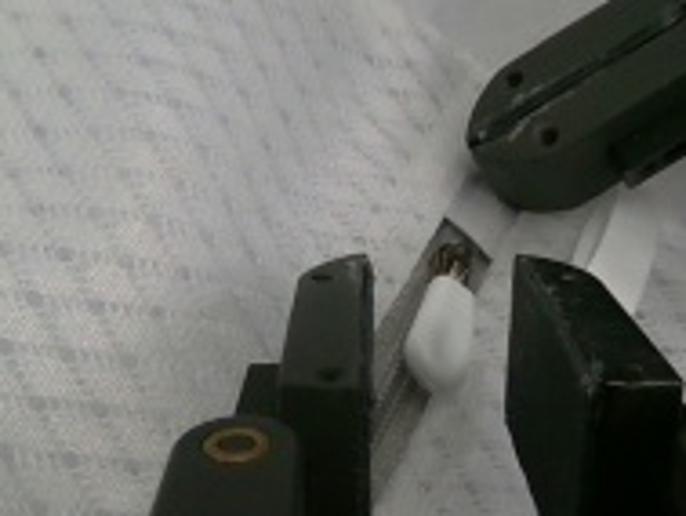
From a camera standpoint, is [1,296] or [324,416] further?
[1,296]

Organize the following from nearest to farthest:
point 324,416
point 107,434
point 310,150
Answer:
point 324,416, point 107,434, point 310,150

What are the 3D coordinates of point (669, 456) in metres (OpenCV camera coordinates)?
(0.030, 0.018, 0.070)

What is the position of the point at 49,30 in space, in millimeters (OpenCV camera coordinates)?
(-43, -33, 120)

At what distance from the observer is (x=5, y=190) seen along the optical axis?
0.108 m

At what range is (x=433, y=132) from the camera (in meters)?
0.137

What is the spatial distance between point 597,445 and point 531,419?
0.057ft

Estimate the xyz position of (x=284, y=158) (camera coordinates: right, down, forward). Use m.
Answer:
(-0.009, -0.015, 0.125)

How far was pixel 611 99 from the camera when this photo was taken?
0.113m

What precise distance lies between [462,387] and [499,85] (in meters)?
0.048

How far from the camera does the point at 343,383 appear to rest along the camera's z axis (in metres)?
0.072

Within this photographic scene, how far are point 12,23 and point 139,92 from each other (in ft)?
0.067

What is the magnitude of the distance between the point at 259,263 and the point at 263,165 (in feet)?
0.054

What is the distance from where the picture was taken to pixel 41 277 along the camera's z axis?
10.4 centimetres

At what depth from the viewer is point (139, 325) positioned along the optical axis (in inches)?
4.18

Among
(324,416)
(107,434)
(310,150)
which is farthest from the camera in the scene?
(310,150)

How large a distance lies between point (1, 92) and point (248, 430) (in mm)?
71

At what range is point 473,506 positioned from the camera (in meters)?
0.112

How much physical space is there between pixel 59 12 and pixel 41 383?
0.189ft

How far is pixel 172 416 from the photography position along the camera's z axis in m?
0.103

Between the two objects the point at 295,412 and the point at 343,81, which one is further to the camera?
the point at 343,81

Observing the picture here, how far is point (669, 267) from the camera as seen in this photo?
0.144 metres

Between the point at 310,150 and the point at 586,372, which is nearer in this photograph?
the point at 586,372
